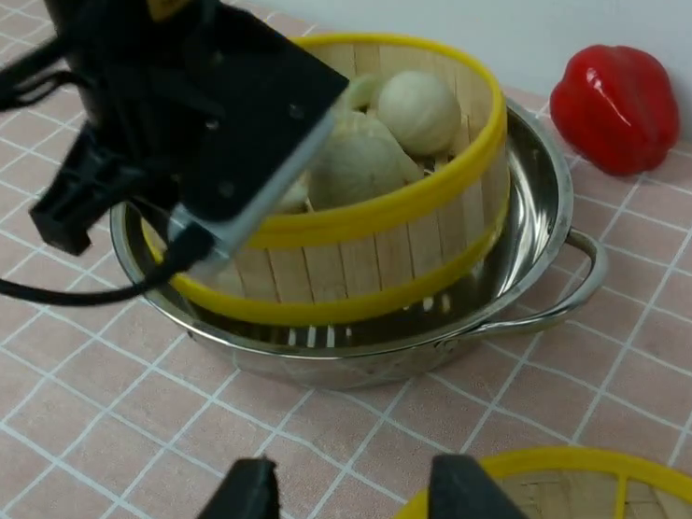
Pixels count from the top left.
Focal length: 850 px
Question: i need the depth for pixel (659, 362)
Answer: Roughly 49.8 cm.

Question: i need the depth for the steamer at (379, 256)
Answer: Roughly 40.3 cm.

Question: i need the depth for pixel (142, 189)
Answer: Roughly 35.2 cm.

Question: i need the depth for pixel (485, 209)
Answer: Roughly 43.8 cm.

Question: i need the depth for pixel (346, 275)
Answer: Roughly 40.3 cm.

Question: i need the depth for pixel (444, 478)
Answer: Roughly 10.6 cm.

